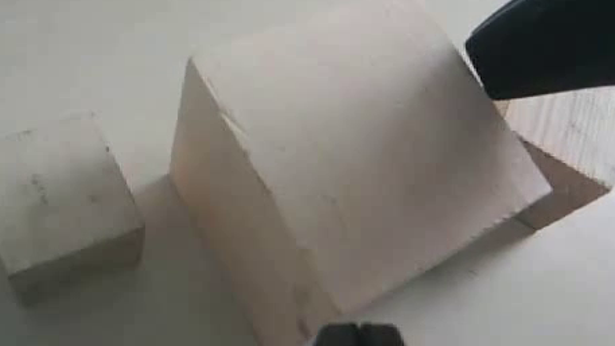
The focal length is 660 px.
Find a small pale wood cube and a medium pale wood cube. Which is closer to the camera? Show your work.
Small pale wood cube: at (50, 205), depth ≈ 18.8 cm
Medium pale wood cube: at (576, 147), depth ≈ 24.8 cm
Comparison: 18.8 < 24.8
Closer: small pale wood cube
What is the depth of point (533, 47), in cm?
18.2
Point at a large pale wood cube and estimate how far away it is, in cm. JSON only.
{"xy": [341, 155], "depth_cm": 17.7}
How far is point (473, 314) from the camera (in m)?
0.263
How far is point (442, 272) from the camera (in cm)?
26.5
